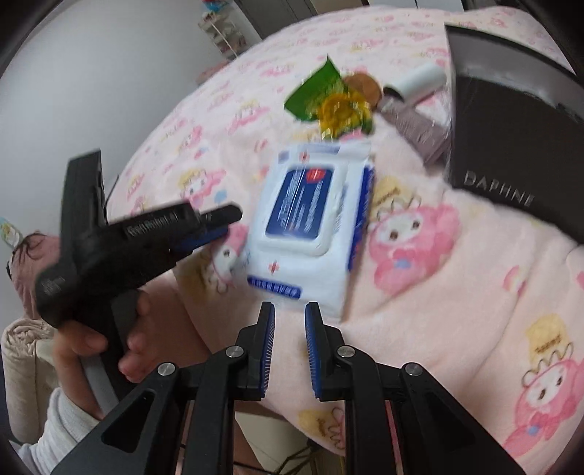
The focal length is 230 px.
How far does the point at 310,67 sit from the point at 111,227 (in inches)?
19.79

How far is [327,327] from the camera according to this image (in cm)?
9.6

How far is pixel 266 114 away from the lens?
32.3 centimetres

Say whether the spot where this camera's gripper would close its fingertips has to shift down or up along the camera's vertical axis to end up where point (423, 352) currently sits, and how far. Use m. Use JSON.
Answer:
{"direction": "down", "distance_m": 0.029}

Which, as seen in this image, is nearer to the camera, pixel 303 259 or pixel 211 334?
pixel 303 259

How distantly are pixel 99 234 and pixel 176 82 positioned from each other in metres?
2.413

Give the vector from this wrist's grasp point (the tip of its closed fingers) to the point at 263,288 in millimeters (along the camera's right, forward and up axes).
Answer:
(-21, 47, 7)

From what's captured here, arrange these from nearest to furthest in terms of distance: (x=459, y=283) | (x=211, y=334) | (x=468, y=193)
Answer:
(x=459, y=283) < (x=468, y=193) < (x=211, y=334)

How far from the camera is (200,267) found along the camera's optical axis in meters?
0.217

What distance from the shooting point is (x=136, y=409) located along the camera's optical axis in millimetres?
45

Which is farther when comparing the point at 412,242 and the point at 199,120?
the point at 199,120

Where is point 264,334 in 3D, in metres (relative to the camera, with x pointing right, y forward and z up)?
(-0.010, 0.089, -0.035)

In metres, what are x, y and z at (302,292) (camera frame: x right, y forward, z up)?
(0.010, 0.161, -0.031)

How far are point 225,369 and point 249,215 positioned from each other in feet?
0.598

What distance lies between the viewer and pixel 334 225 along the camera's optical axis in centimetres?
16.3

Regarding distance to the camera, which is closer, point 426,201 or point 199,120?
point 426,201

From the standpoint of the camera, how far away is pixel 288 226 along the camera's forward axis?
0.579ft

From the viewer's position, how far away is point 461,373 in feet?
0.305

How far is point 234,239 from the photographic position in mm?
222

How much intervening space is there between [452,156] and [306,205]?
13.0 cm

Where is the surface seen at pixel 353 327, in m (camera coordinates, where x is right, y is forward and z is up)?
(0.045, 0.145, -0.053)

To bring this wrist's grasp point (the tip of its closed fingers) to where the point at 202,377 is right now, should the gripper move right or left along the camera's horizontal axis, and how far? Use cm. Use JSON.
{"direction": "left", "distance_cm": 2.9}

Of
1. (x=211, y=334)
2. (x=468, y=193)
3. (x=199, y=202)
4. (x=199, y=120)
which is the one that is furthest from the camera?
(x=199, y=120)

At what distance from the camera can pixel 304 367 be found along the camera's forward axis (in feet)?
0.483

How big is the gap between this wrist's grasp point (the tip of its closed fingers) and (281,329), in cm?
4.4

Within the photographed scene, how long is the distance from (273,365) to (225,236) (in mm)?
135

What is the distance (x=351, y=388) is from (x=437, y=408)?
0.031m
